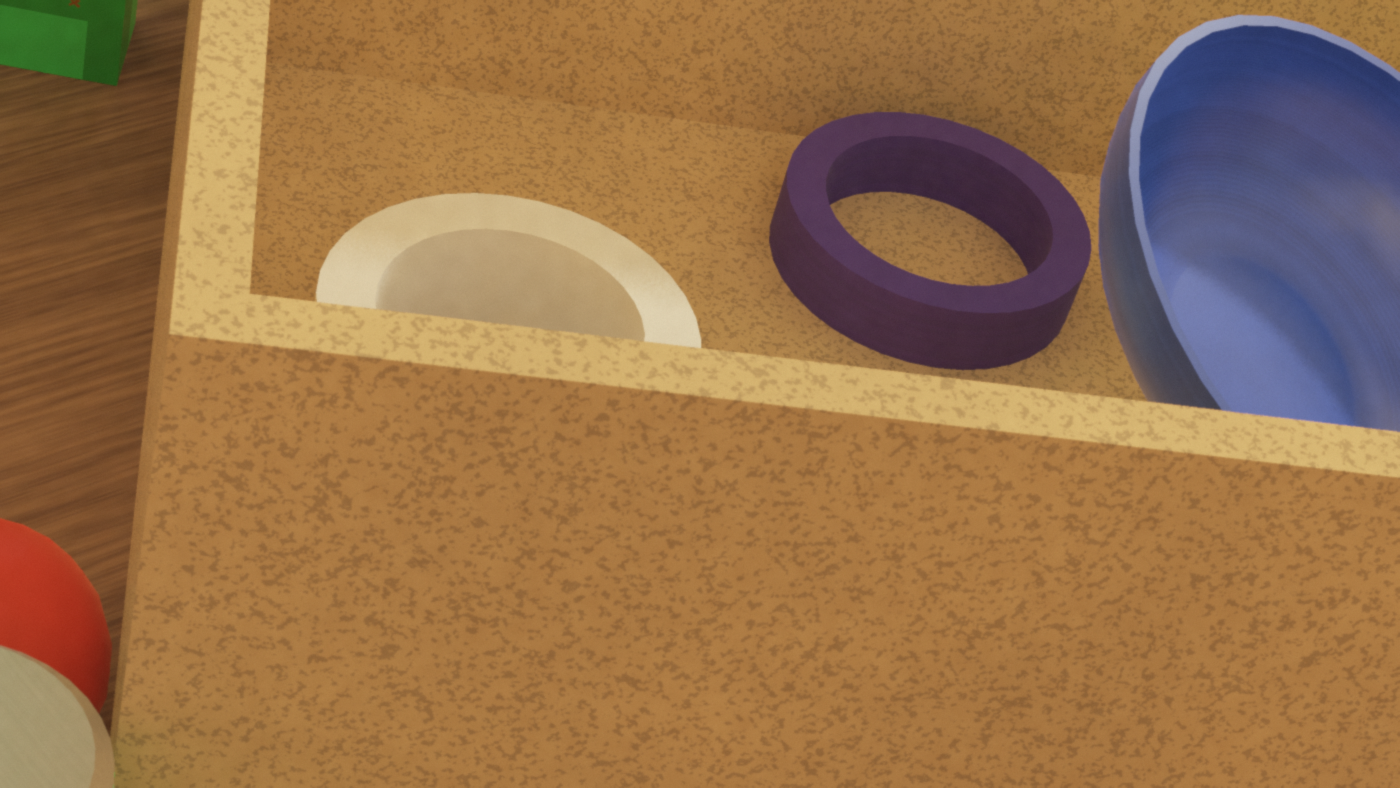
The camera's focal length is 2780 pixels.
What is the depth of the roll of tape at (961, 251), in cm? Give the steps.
True size ≈ 9.9 cm
Endpoints: (780, 191), (1077, 290)
Size in the image = √((1077 − 780)² + (290 − 191)²) = 313 px
Depth = focal length × true size ÷ size in the image = 2780 × 9.9 ÷ 313 = 87.9 cm
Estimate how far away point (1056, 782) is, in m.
0.587
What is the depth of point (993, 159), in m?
0.925
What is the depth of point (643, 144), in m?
0.929
